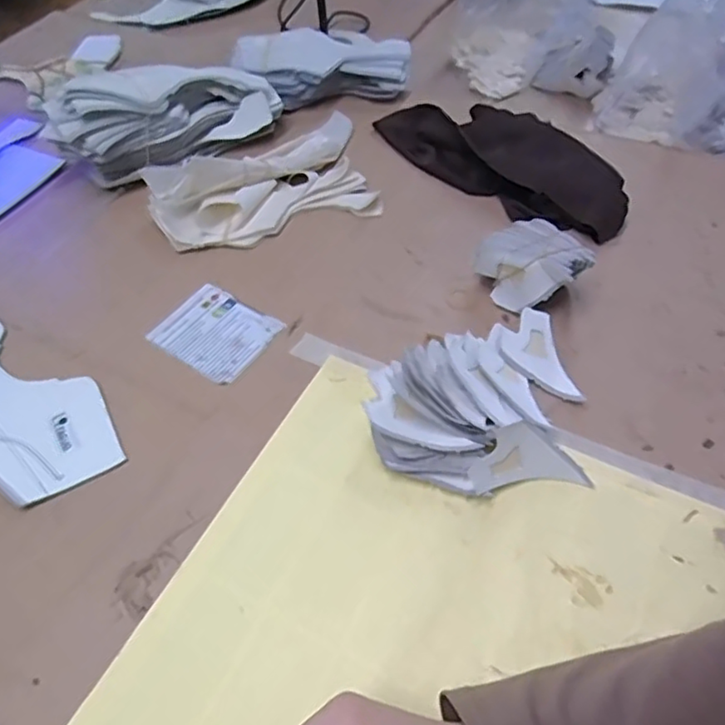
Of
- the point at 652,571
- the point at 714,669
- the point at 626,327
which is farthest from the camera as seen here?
the point at 626,327

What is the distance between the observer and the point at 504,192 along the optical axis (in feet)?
1.877

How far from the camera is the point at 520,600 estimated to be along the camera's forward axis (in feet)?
1.202

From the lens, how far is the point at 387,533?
39.0 centimetres

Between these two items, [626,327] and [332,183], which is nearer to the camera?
[626,327]

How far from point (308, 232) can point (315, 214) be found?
0.022 m

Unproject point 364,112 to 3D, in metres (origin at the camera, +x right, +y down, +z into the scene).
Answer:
(0.002, -0.270, 0.679)

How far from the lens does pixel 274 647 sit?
0.357 meters

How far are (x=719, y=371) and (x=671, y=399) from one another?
0.046 m

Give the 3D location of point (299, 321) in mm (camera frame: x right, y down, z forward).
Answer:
(-50, -33, 502)

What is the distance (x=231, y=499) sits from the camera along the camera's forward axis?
40.7cm

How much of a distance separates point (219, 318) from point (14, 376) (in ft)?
0.520

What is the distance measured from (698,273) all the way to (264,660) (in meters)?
0.433

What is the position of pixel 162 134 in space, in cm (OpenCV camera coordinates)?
(-18.9, -21.5, 59.3)

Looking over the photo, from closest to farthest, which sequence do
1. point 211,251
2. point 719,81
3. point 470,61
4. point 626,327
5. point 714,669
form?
point 714,669
point 626,327
point 211,251
point 719,81
point 470,61

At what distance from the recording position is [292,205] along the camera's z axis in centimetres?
57.3

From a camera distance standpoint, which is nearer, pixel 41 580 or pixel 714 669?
pixel 714 669

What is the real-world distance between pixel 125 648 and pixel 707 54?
72.1 centimetres

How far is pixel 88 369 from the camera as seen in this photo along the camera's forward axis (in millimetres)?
475

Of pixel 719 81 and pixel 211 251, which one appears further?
pixel 719 81

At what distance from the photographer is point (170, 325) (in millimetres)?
504

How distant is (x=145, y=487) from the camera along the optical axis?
0.418m

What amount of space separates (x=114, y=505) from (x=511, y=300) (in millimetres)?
322
